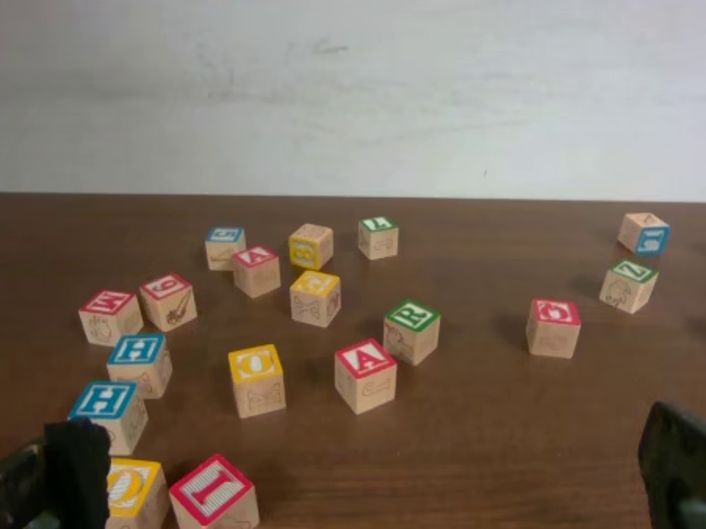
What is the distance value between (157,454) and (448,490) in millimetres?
167

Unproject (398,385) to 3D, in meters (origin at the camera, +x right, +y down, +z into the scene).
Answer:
(0.031, 0.082, 0.346)

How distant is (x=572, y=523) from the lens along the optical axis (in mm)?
259

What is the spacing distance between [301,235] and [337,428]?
8.00 inches

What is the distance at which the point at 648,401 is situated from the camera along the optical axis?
1.091 feet

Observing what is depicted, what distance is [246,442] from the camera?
0.303 meters

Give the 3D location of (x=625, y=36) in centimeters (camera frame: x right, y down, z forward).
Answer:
(28.6, -23.9, 52.6)

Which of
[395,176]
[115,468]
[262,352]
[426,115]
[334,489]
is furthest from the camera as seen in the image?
[395,176]

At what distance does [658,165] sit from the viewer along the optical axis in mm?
596

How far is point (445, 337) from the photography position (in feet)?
1.279

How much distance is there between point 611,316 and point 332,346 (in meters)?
0.231

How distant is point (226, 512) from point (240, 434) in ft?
0.251

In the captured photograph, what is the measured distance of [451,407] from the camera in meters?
0.327

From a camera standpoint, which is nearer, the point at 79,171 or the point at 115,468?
the point at 115,468

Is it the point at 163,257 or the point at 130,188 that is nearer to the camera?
the point at 163,257

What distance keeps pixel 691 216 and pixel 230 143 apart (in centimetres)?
54.6

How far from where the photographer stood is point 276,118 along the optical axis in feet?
1.903

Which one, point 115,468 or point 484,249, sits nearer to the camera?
point 115,468

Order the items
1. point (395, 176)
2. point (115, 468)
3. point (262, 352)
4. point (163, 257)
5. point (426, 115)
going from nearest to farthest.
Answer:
point (115, 468) → point (262, 352) → point (163, 257) → point (426, 115) → point (395, 176)

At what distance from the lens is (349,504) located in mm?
268

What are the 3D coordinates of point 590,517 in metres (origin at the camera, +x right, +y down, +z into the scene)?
(0.124, 0.132, 0.262)

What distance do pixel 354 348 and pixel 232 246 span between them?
18.3 centimetres

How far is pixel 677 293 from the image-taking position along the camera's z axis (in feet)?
1.459
